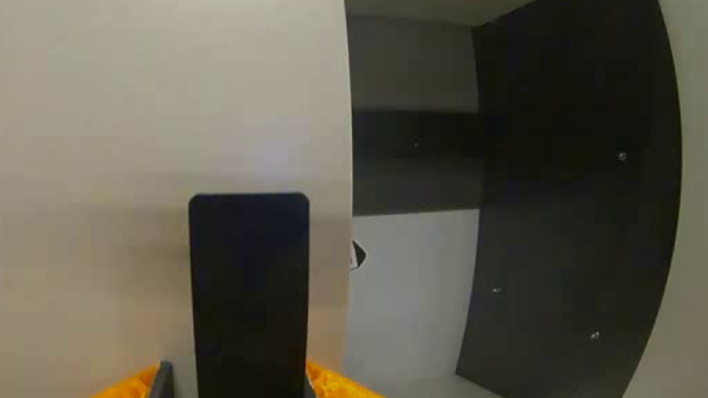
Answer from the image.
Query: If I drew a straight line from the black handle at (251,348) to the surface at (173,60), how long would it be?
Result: 10.7 centimeters.
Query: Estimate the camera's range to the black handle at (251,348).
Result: 12.1 centimeters.
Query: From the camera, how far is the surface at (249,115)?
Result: 13.9 centimeters.
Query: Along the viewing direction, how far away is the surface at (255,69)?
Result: 13.8 centimeters.
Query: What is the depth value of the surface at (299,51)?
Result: 14.3 centimeters.
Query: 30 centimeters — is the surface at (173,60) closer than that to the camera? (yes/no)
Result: Yes.
